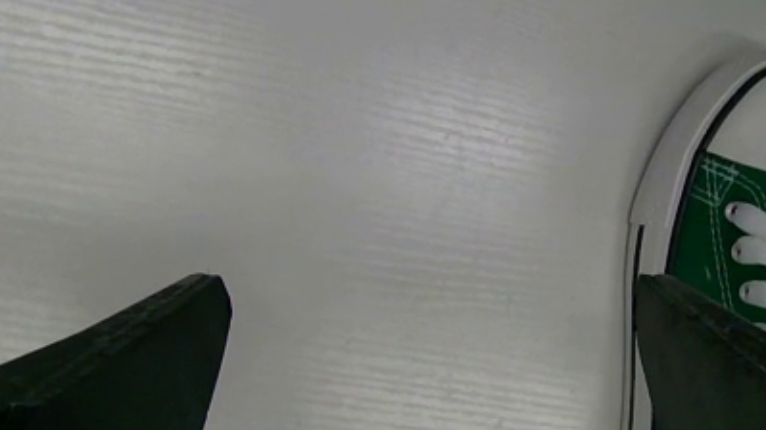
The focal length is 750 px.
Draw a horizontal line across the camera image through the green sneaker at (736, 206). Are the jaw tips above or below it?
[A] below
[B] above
A
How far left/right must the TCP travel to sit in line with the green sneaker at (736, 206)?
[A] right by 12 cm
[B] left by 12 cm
A
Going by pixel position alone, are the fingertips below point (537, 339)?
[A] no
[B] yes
A
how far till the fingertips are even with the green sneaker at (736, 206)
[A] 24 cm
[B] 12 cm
B
